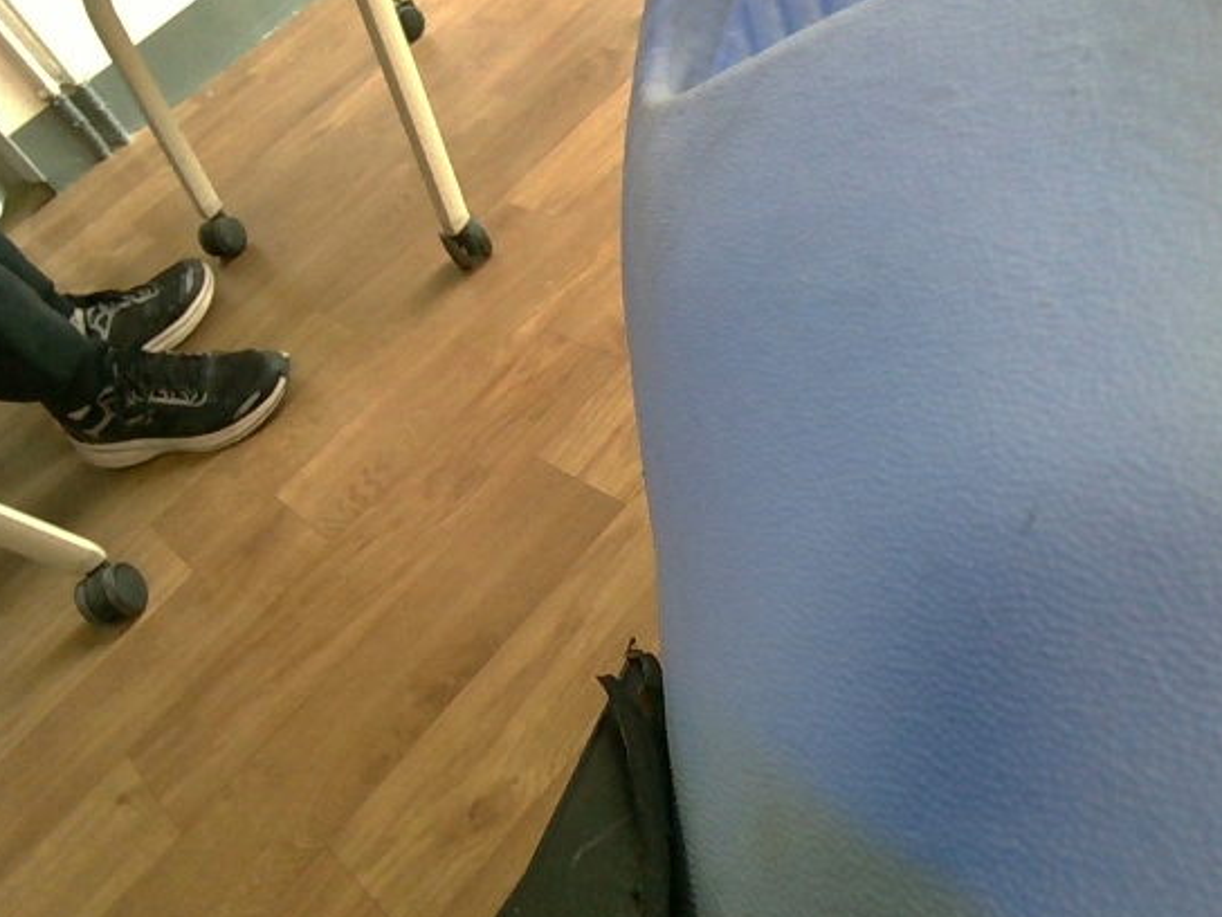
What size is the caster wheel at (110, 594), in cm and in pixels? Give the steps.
True span ≈ 5.2 cm
Edge pixels: (98, 569), (124, 621)
Span in the image = sqrt((124 - 98)^2 + (621 - 569)^2) = 58 px
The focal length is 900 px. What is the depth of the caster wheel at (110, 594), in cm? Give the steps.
Distance = focal length * true span / span in the image = 900 * 5.2 / 58 = 80.7 cm
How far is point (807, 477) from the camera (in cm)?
6.6
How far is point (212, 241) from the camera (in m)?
1.093
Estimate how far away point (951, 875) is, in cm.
6.2
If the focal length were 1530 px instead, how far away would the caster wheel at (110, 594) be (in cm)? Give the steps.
Distance = focal length * true span / span in the image = 1530 * 5.2 / 58 = 137.2 cm
